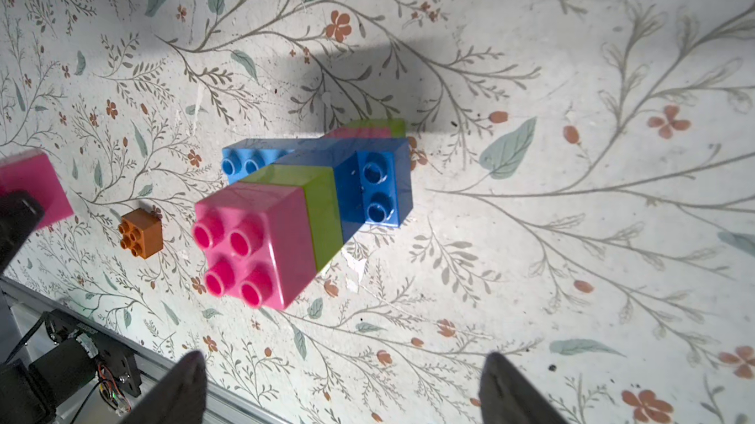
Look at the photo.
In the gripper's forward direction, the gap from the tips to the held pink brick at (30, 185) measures 0.087 m.
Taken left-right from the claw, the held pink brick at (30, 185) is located 0.150 m left.
